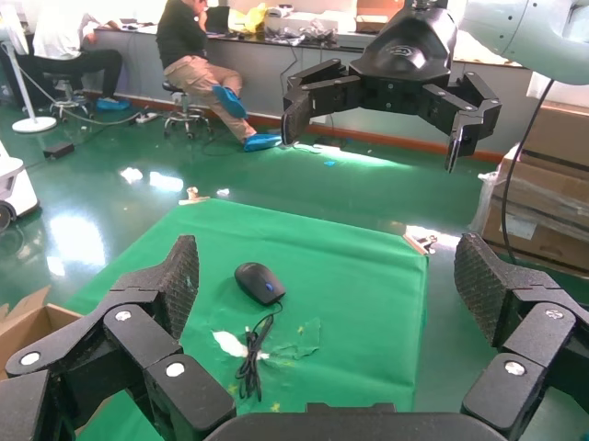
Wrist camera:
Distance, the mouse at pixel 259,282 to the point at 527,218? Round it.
0.86 m

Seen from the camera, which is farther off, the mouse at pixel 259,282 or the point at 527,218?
the point at 527,218

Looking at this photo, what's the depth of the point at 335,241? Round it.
0.94 m

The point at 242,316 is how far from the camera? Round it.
0.74 m

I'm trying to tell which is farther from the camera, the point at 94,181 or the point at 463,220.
the point at 94,181

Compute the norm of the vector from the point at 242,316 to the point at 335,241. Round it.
0.31 m

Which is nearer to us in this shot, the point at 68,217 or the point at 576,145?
the point at 576,145

